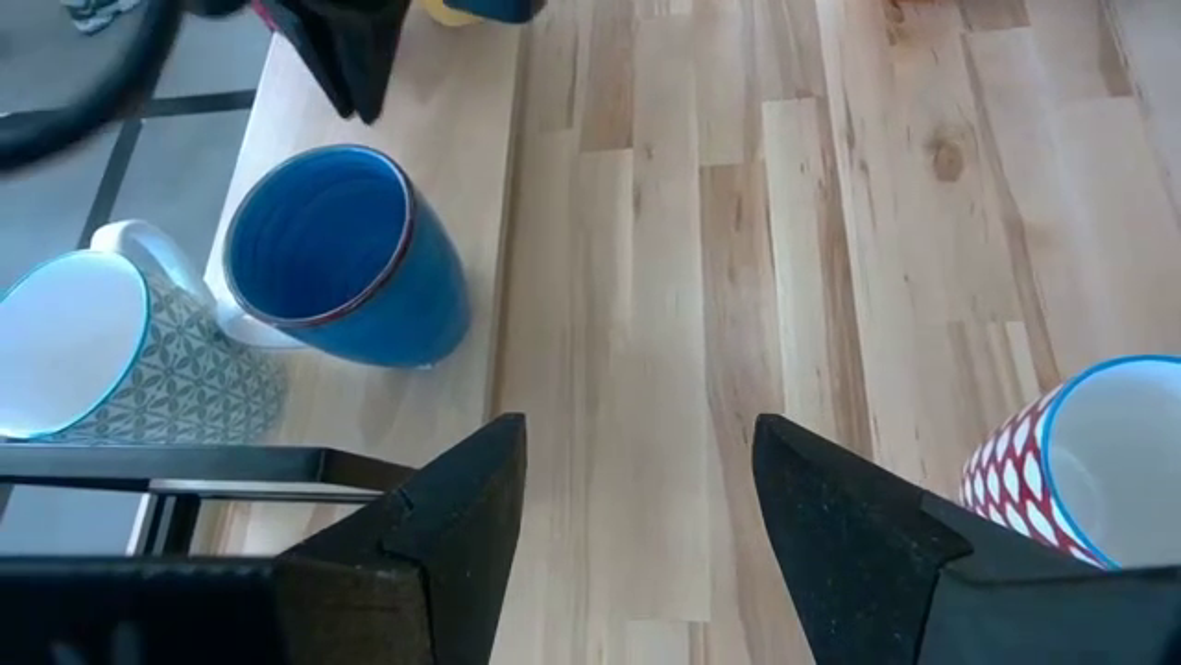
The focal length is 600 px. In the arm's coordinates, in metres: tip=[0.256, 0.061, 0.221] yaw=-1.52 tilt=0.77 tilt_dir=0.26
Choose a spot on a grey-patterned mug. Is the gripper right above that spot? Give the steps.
Grey-patterned mug: pixel (124, 370)
Spot straight below the gripper: (704, 539)
Offset right in the picture ~ -0.219 m
Offset up in the picture ~ 0.057 m
Picture right, in the arm's axes = (cos(yaw), sin(yaw)) = (cos(-1.52), sin(-1.52)) = (0.051, -0.999)
Picture up, in the arm's axes = (-sin(yaw), cos(yaw)) = (0.999, 0.051)
Move = offset right * picture right + offset up * picture up = -0.219 * (0.051, -0.999) + 0.057 * (0.999, 0.051) = (0.046, 0.222) m
New position = tip + move = (0.256, 0.061) + (0.046, 0.222) = (0.302, 0.283) m
Length of the move = sqrt(0.046**2 + 0.222**2) = 0.227 m
Lined up (within 0.02 m)? 0.227 >= 0.02, so no
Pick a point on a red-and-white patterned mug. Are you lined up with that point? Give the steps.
Red-and-white patterned mug: pixel (1073, 473)
Spot straight below the gripper: (704, 539)
Offset right in the picture ~ 0.184 m
Offset up in the picture ~ 0.027 m
Picture right, in the arm's axes = (cos(yaw), sin(yaw)) = (cos(-1.52), sin(-1.52)) = (0.051, -0.999)
Picture up, in the arm's axes = (-sin(yaw), cos(yaw)) = (0.999, 0.051)
Move = offset right * picture right + offset up * picture up = 0.184 * (0.051, -0.999) + 0.027 * (0.999, 0.051) = (0.036, -0.182) m
New position = tip + move = (0.256, 0.061) + (0.036, -0.182) = (0.292, -0.121) m
Length of the move = sqrt(0.036**2 + (-0.182)**2) = 0.186 m
Lined up (within 0.02 m)? 0.186 >= 0.02, so no
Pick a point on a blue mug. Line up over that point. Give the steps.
Blue mug: pixel (342, 259)
Spot straight below the gripper: (704, 539)
Offset right in the picture ~ -0.163 m
Offset up in the picture ~ 0.126 m
Picture right, in the arm's axes = (cos(yaw), sin(yaw)) = (cos(-1.52), sin(-1.52)) = (0.051, -0.999)
Picture up, in the arm's axes = (-sin(yaw), cos(yaw)) = (0.999, 0.051)
Move = offset right * picture right + offset up * picture up = -0.163 * (0.051, -0.999) + 0.126 * (0.999, 0.051) = (0.118, 0.169) m
New position = tip + move = (0.256, 0.061) + (0.118, 0.169) = (0.374, 0.230) m
Length of the move = sqrt(0.118**2 + 0.169**2) = 0.206 m
Lined up before moving (within 0.02 m)? 0.206 >= 0.02, so no
